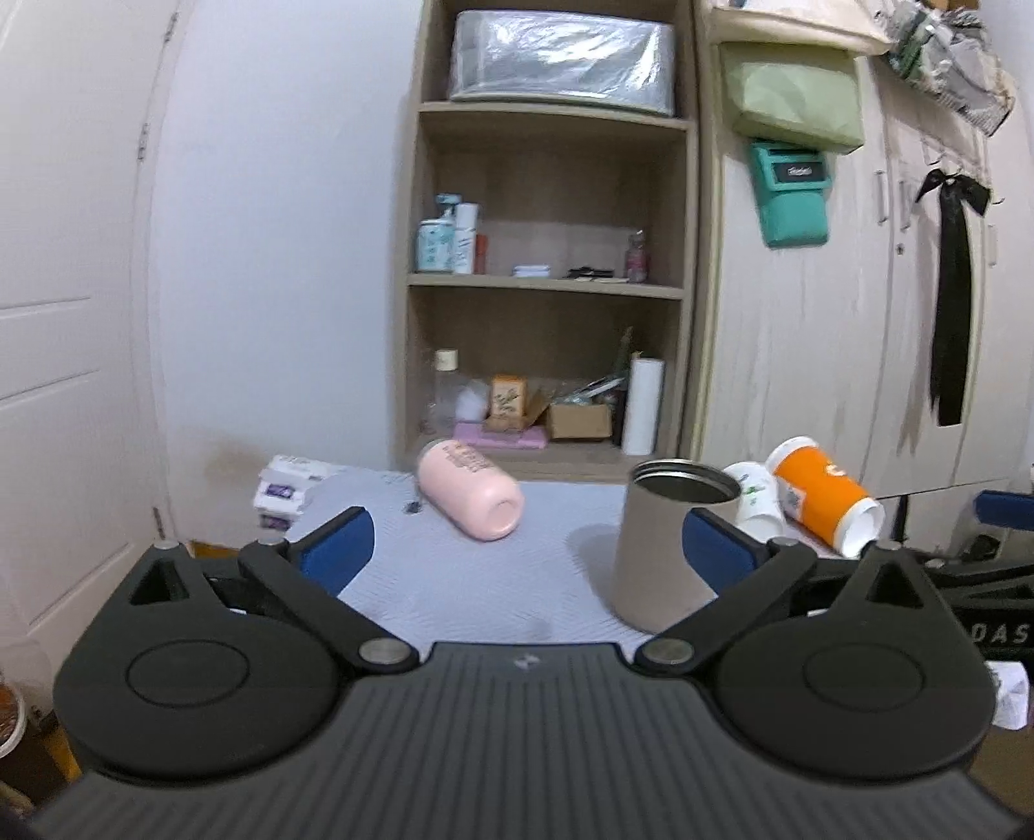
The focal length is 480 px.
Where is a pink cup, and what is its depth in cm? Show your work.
Position in the image: (464, 485)
Edge pixels: (448, 516), (490, 461)
Size in pixels = sqrt((490 - 448)^2 + (516 - 461)^2) = 69 px
Actual size: about 6.0 cm
Depth = focal length * actual size / size in pixels = 480 * 6.0 / 69 = 41.7 cm
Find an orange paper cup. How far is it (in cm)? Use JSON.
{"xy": [820, 494], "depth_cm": 40.0}
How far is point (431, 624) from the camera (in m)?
0.283
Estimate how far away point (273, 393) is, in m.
1.154
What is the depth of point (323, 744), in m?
0.040
